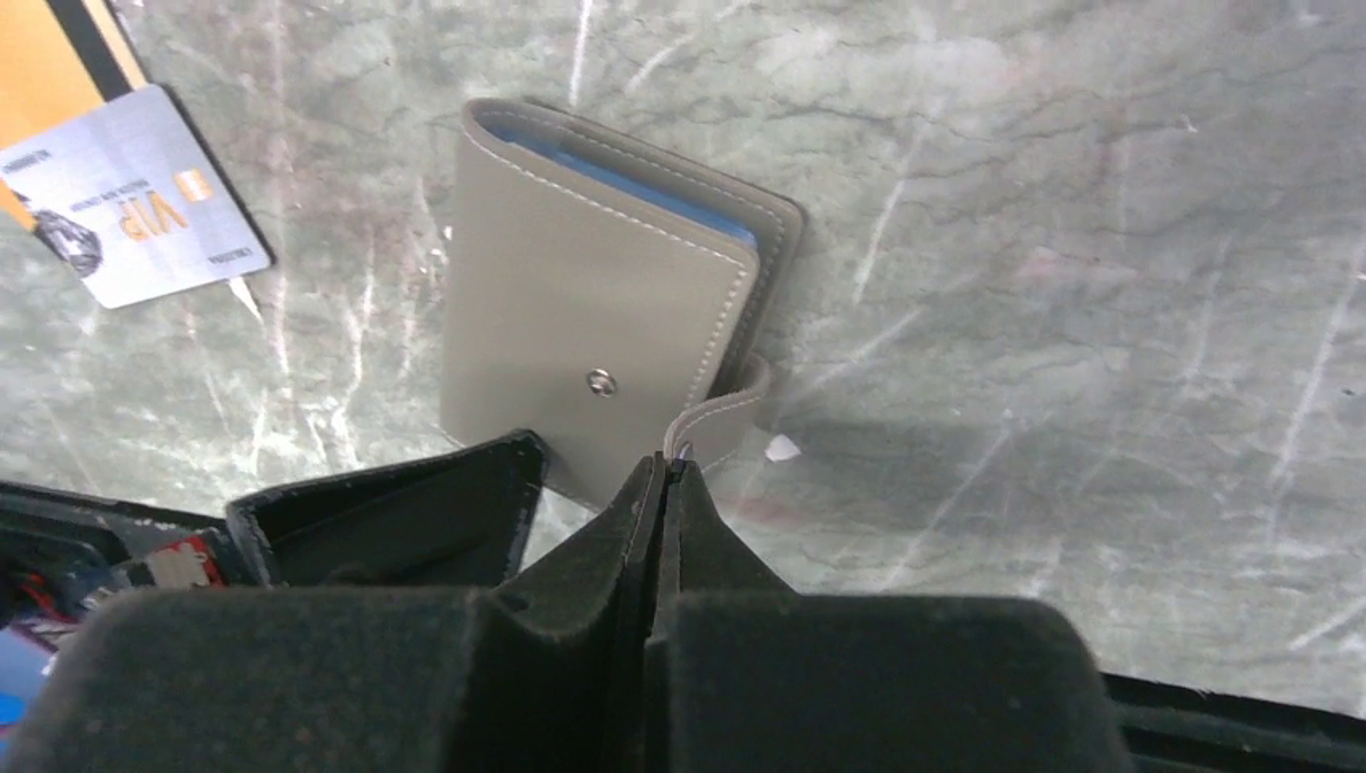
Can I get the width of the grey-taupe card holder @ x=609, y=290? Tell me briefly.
The width across the grey-taupe card holder @ x=609, y=290 works out to 7.9 centimetres.
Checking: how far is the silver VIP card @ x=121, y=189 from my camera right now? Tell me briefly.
From where the picture was taken, the silver VIP card @ x=121, y=189 is about 20.9 centimetres away.
